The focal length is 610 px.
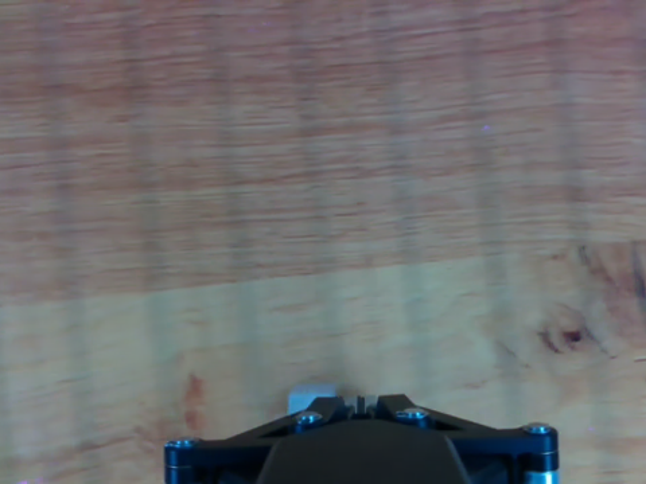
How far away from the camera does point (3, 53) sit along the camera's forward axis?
0.996 feet

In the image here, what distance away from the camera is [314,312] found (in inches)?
11.33

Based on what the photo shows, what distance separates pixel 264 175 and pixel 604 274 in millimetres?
167

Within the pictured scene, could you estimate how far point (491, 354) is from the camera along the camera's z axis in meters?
0.28

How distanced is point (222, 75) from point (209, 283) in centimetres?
9.9

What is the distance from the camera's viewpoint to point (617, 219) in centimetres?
27.8

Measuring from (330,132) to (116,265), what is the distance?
11.9 cm

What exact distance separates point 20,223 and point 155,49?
105 mm

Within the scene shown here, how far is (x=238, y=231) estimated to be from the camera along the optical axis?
0.958 ft

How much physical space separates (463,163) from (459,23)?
2.62 inches

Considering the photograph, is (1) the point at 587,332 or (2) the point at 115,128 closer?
(1) the point at 587,332

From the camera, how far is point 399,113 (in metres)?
0.29

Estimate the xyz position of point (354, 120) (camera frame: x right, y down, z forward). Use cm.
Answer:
(1.5, -5.8, 28.9)

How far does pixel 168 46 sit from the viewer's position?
0.976 ft

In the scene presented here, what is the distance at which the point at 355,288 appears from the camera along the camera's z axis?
0.29 meters

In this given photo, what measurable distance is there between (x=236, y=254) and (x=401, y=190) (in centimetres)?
8.4

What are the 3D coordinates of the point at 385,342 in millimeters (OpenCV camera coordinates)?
(29, 47, 285)

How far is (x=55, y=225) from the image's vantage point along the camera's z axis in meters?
0.30

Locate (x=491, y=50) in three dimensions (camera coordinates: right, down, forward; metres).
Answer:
(0.080, -0.091, 0.285)

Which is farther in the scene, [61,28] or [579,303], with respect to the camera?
[61,28]
